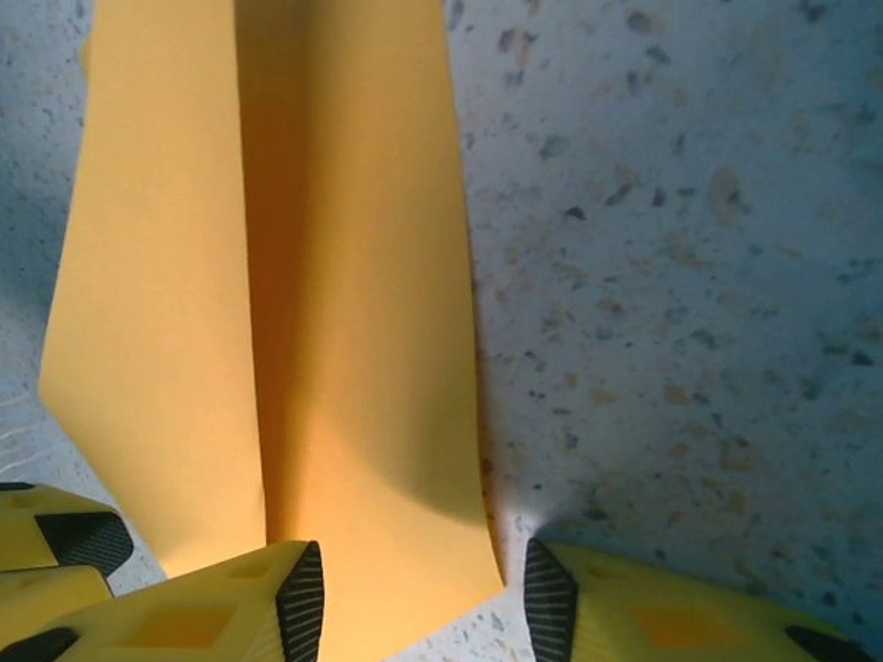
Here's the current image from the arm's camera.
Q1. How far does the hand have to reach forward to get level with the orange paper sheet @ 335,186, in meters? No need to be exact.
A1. around 0.02 meters

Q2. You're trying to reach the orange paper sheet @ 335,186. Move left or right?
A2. left

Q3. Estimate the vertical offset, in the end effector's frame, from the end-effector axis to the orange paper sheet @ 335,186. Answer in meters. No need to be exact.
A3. up 0.06 meters

